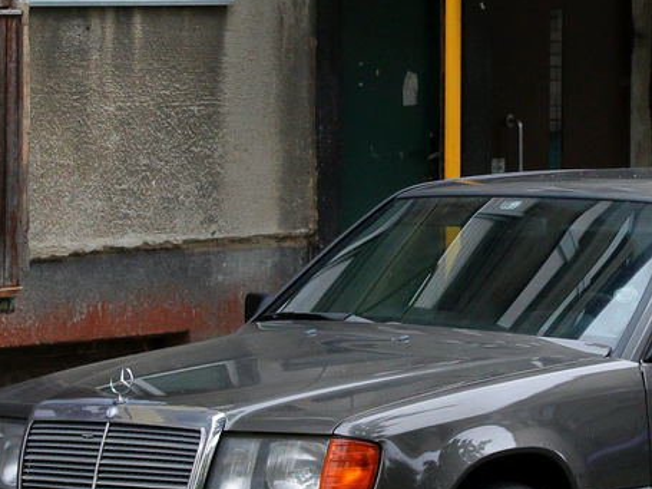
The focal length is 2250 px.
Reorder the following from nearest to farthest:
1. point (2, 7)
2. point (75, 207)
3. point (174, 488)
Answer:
point (174, 488)
point (2, 7)
point (75, 207)

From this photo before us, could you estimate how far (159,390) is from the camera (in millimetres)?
6519

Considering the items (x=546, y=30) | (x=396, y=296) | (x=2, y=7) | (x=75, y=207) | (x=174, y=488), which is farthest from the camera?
(x=546, y=30)

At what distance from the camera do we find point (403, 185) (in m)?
12.8

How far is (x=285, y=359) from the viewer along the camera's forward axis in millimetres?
6836

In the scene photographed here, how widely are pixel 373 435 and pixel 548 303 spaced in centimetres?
120

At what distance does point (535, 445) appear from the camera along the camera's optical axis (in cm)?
631

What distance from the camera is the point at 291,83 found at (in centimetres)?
1202

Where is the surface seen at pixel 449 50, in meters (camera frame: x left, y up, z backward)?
(-0.57, 0.90, -10.46)

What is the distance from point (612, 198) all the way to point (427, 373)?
1214mm

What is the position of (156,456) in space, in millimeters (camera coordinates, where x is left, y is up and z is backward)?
(462, -582, -6224)

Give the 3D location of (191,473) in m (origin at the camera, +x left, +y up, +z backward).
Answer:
(0.36, -0.62, -6.14)

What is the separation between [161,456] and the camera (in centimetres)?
622

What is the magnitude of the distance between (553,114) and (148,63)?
3.10m

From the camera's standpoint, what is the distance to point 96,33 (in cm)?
1126

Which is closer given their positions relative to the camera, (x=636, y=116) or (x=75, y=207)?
(x=75, y=207)

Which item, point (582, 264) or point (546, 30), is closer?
point (582, 264)

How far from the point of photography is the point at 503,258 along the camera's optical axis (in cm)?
731

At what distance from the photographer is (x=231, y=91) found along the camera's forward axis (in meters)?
11.8

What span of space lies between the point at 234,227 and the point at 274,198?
0.30m

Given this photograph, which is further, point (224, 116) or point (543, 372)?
point (224, 116)

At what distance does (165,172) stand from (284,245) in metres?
0.87

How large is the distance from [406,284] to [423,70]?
5.41 meters
